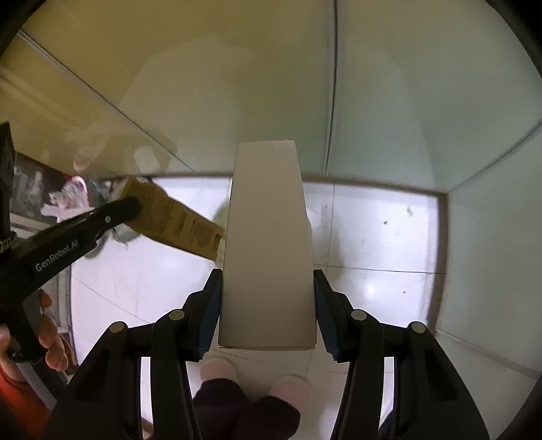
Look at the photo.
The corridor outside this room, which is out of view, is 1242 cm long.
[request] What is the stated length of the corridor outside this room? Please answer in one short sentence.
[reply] The corridor is stated to be 1242 cm long.
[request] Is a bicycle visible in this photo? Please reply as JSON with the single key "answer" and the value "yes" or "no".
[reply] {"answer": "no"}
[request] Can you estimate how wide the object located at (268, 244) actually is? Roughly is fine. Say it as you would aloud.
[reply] forty-nine millimetres
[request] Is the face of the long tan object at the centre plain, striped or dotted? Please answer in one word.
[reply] Plain
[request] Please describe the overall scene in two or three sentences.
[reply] Black gripper parts extend into the view from the bottom, with a long tan rectangular object at the centre. On the left, a hand is near another black device, beside a brownish-yellow object. Behind them are a pale floor, large smooth panels and, near the bottom, what appear to be a person's feet.
